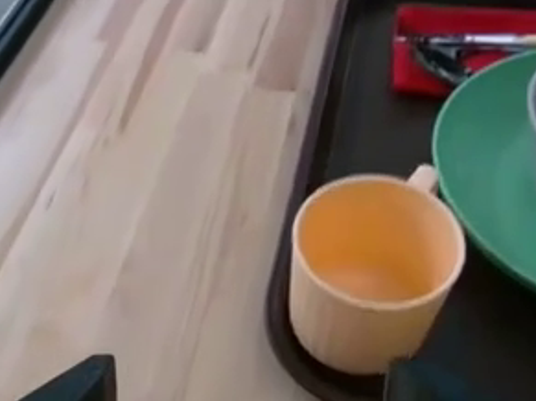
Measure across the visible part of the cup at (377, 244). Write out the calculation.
Actual span ≈ 10.8 cm
Edges: (377, 175), (377, 372)
Span in the image = 372 - 175 = 197 px
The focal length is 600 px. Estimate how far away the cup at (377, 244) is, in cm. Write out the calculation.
Depth = focal length · actual span / span in the image = 600 · 10.8 / 197 = 32.9 cm
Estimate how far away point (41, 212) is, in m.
0.460
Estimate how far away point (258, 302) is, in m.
0.397
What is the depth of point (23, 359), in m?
0.389
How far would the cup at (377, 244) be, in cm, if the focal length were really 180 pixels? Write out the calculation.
Depth = focal length · actual span / span in the image = 180 · 10.8 / 197 = 9.9 cm
